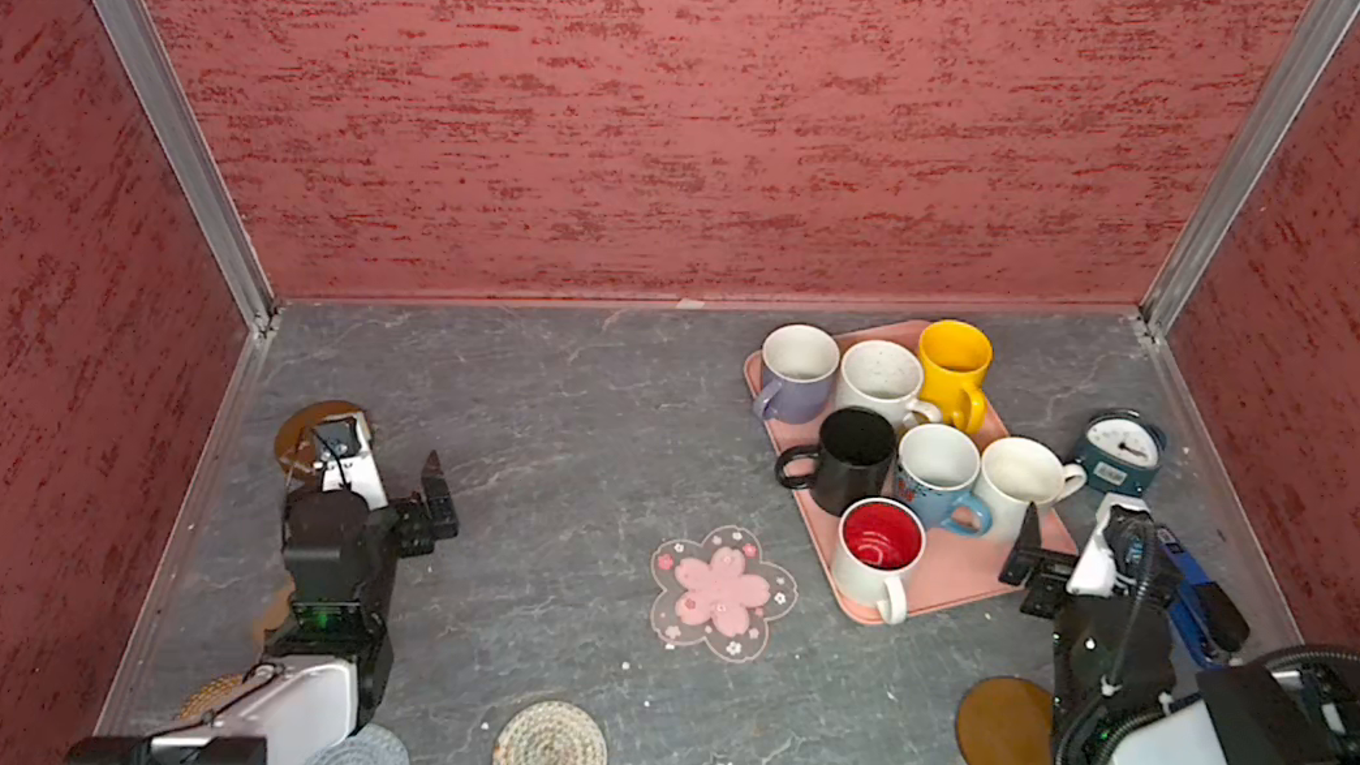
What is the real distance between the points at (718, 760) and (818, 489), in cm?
31.0
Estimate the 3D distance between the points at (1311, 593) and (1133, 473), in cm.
21.3
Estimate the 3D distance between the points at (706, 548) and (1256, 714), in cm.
57.8
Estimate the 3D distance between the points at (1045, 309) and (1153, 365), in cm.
15.1
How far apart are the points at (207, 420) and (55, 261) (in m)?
0.355
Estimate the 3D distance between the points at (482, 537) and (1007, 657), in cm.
55.8
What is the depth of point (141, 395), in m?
1.012
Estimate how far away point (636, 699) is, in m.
0.911
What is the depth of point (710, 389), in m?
1.161
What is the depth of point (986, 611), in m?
0.971
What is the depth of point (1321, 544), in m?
0.976
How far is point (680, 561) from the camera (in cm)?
100.4
